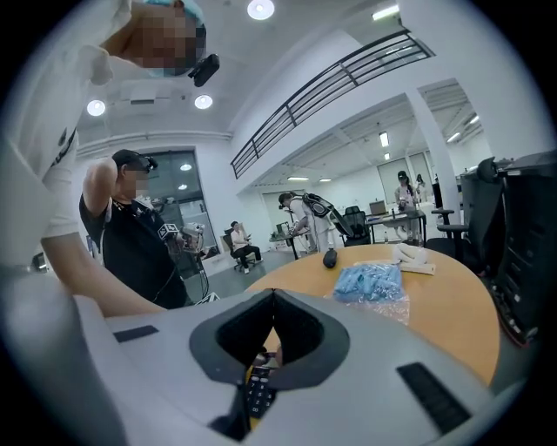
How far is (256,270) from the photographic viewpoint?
310.1 centimetres

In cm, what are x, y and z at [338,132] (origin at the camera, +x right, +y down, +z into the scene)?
(136.1, -200.5, 233.6)

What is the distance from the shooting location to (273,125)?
288.0 centimetres

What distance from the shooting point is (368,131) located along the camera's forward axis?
7.950 feet

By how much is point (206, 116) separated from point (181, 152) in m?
1.560

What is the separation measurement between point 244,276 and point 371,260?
2.787 m

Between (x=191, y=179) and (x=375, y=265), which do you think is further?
(x=191, y=179)

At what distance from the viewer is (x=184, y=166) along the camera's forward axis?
3.857m

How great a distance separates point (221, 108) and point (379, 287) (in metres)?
5.248

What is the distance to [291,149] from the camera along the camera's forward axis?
2573 millimetres

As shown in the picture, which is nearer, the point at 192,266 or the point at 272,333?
the point at 272,333

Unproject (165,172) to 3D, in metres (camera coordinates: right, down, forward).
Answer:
(-3.662, -1.792, 3.467)

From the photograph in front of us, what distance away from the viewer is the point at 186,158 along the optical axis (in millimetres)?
3923

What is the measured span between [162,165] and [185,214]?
6.411 feet

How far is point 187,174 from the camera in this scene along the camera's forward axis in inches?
154.39

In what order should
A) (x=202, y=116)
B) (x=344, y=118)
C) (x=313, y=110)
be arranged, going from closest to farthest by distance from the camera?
(x=344, y=118)
(x=313, y=110)
(x=202, y=116)

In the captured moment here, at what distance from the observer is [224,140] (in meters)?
4.601
